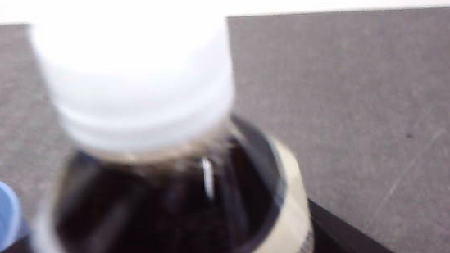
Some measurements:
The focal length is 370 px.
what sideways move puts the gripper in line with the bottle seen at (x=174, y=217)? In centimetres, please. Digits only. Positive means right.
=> -0.5
